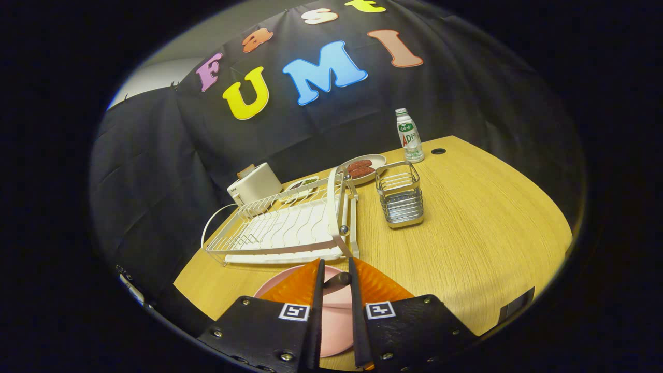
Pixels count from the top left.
Query: Where along the depth axis is the surface at (223, 112), counting from the camera? No need to be exact.
Result: About 68 centimetres
Query: Find the distance between the surface at (403, 258) and the camera. No need to be exact.
Result: About 22 centimetres
Query: Is the surface at (199, 192) less than 200 centimetres away from where the picture was taken? Write 1 for yes and 0 for no.
Result: 1
Query: Estimate how far from the lens the surface at (229, 278) is. No need to be exact.
Result: About 30 centimetres
Query: Would you say the surface at (433, 265) sits under 29 centimetres away from the camera? Write 1 for yes and 0 for no.
Result: 1
Query: checking depth order, the surface at (306, 162) or the surface at (437, 263) nearer the camera?
Result: The surface at (437, 263)
Query: I need the actual distance from the surface at (403, 258) to the surface at (199, 192), not the on-screen one. No need to be exact.
Result: About 118 centimetres
